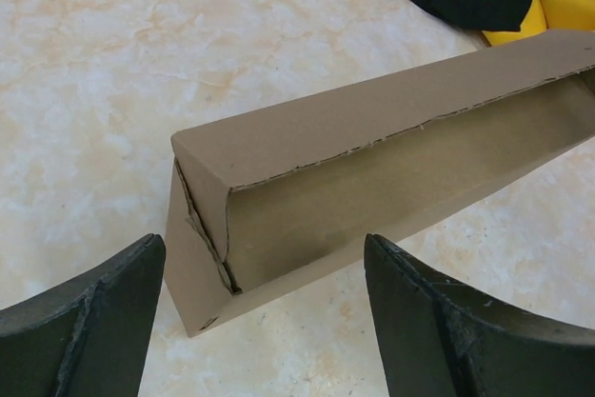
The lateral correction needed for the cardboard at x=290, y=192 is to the right.
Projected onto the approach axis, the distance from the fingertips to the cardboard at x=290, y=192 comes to 1 in.
